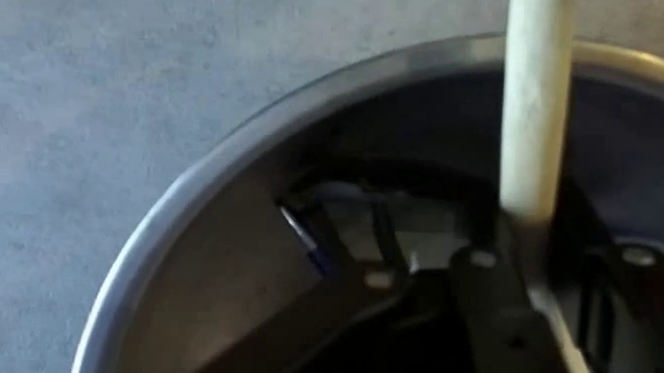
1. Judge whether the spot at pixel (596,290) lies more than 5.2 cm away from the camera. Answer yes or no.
yes
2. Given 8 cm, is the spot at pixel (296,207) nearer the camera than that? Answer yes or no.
no
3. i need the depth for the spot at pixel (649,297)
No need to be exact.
~11 cm
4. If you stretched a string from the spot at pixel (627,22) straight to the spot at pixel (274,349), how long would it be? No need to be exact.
~17 cm
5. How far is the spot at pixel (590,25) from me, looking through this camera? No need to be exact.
~22 cm
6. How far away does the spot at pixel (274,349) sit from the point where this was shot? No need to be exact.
~11 cm
